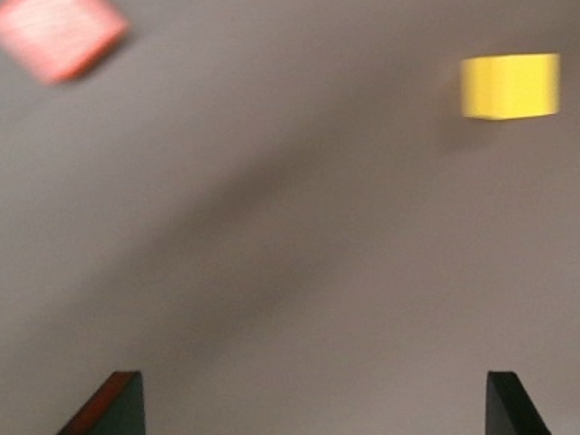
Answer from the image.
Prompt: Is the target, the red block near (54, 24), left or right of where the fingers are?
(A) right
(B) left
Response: (B) left

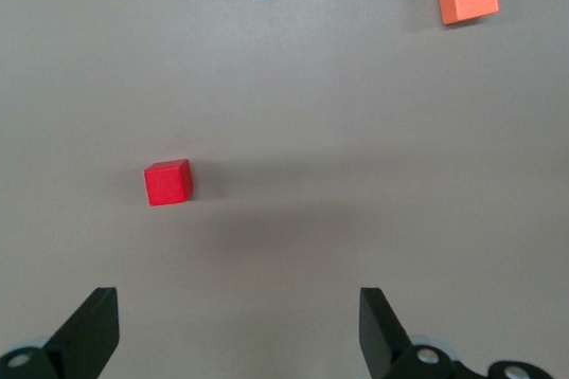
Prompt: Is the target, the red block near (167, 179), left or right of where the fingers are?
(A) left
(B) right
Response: (A) left

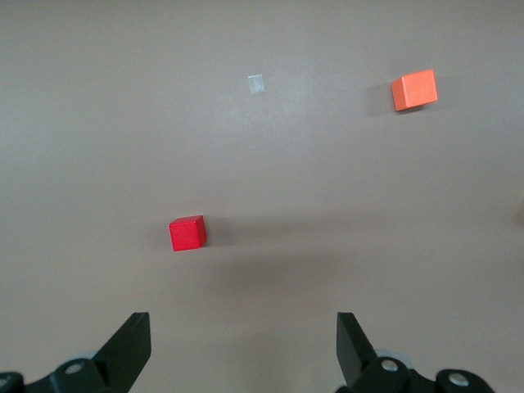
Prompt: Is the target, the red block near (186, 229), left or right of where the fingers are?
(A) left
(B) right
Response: (A) left

